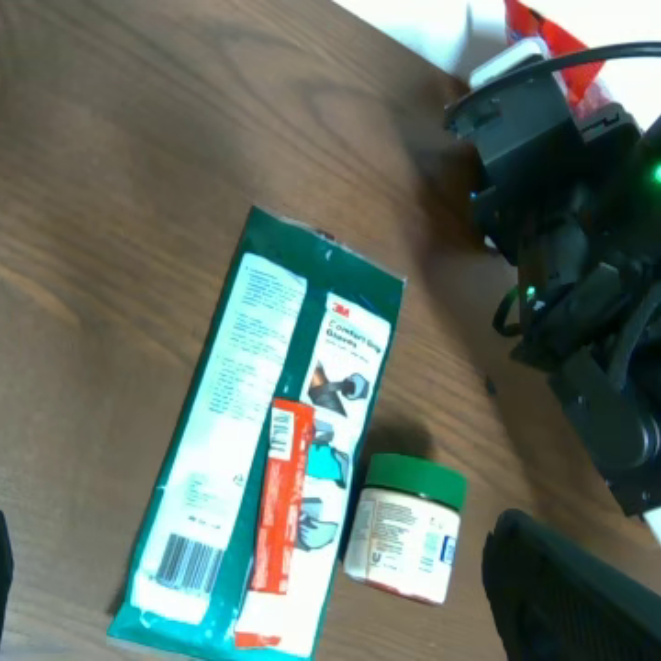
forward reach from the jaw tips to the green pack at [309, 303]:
32.8 cm
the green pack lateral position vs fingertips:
right 4.8 cm
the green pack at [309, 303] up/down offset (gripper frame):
down 10.2 cm
